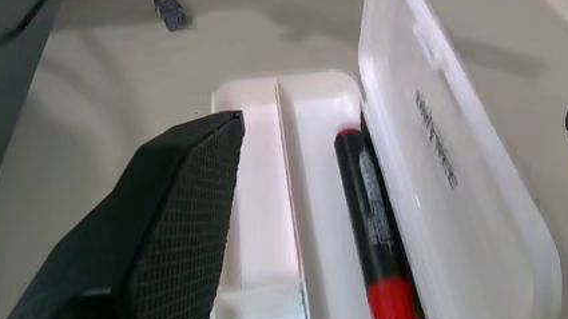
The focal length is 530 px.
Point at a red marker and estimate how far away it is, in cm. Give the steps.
Position in the image: (382, 258)
Endpoints: (358, 253), (398, 244)
Size in pixels = √((398 − 358)² + (253 − 244)²) = 41 px
Physical size ≈ 1.8 cm
Distance from the camera = focal length × physical size / size in pixels = 530 × 1.8 / 41 = 23.3 cm
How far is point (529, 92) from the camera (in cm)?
33.6
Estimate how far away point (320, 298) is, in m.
0.222
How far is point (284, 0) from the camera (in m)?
0.408
